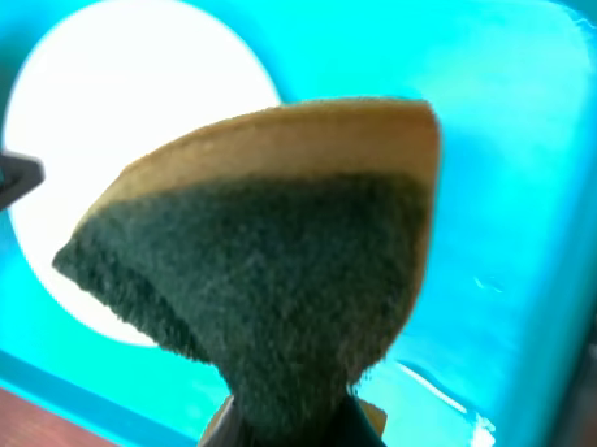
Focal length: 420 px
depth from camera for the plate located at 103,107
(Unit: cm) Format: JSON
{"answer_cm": 24.9}
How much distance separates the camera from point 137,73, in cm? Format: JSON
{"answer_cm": 23.7}
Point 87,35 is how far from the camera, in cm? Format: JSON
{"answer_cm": 24.4}
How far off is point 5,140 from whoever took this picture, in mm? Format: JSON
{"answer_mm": 276}
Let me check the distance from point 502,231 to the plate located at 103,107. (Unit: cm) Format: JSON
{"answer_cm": 22.9}
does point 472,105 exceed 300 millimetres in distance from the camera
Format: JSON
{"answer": false}
